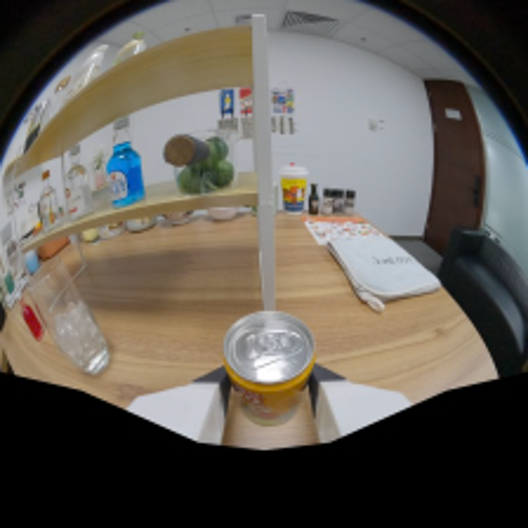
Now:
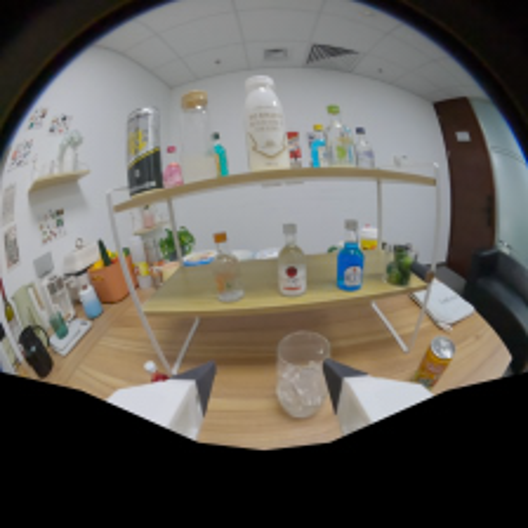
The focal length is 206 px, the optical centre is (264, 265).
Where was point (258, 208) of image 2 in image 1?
hidden
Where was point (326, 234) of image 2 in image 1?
hidden
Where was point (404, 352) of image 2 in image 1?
hidden
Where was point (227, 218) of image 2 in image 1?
hidden
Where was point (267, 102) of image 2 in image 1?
out of view
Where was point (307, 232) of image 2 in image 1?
hidden
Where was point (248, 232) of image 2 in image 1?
hidden
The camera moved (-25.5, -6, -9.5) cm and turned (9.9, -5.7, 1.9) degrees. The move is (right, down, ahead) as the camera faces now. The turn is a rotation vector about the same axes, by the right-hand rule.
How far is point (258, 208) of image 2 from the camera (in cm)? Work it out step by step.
In image 1: hidden, so can't triangulate
Depth by eye ~ 201.4 cm
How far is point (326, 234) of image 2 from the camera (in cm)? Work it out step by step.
In image 1: hidden, so can't triangulate
Depth by eye ~ 209.4 cm
